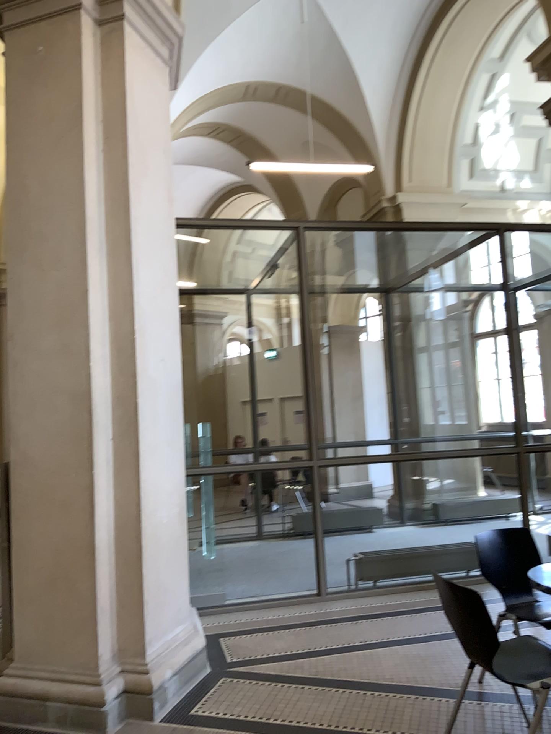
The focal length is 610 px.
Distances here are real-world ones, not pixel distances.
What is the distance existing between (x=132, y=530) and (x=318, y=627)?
1.67m

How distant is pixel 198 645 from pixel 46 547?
3.76 feet

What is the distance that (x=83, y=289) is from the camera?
3.39m

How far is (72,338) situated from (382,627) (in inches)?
112

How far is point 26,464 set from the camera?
3.45 m

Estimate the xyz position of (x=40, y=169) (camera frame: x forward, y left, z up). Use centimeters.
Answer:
(353, 136, 113)

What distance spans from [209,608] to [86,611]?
1.70m

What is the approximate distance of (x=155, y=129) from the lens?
391 cm

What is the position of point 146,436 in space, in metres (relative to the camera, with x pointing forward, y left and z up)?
(3.61, 0.77, -0.42)

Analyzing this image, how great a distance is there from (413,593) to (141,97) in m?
4.16

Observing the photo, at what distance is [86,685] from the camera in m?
3.15

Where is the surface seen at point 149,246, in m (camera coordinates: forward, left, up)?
(3.78, 0.79, 0.73)

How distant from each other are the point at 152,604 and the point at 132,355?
4.65 feet

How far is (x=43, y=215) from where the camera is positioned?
11.5ft

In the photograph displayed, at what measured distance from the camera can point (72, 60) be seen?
3.57 meters

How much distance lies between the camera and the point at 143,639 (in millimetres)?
3338

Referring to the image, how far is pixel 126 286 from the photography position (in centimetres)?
359

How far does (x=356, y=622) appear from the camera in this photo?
4.38 metres
